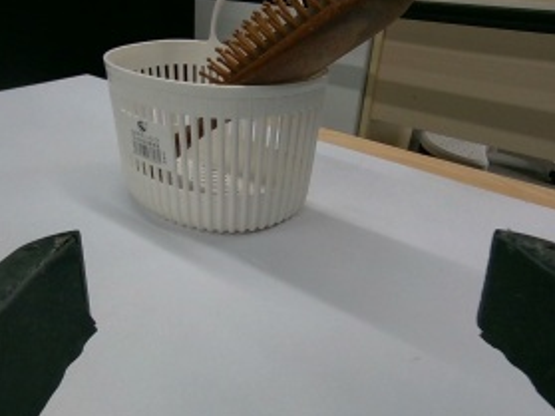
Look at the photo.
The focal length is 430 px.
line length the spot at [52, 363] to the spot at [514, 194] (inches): 17
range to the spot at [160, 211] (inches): 11
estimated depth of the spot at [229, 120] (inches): 10
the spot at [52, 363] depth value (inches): 3
